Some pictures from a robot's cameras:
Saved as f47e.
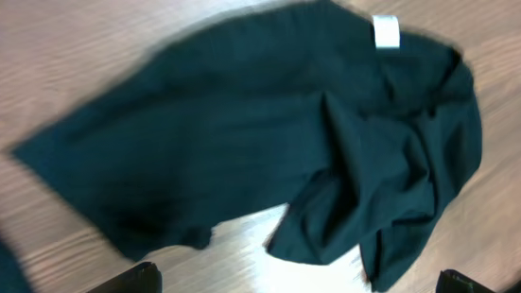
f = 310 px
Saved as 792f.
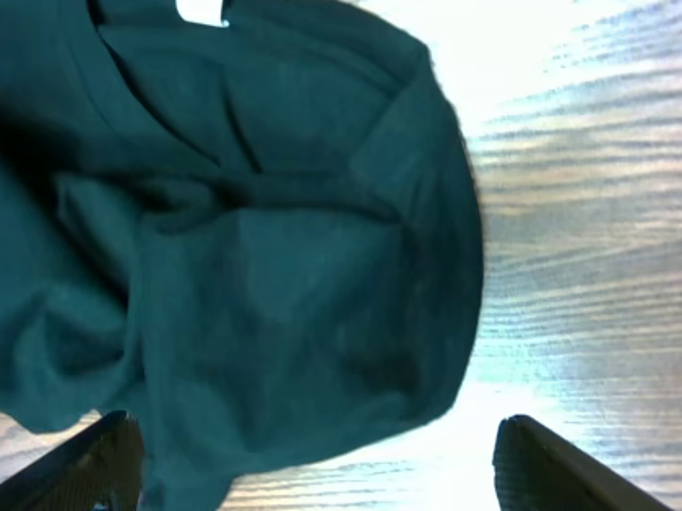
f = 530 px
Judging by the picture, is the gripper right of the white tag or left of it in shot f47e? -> left
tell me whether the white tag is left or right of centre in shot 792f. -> left
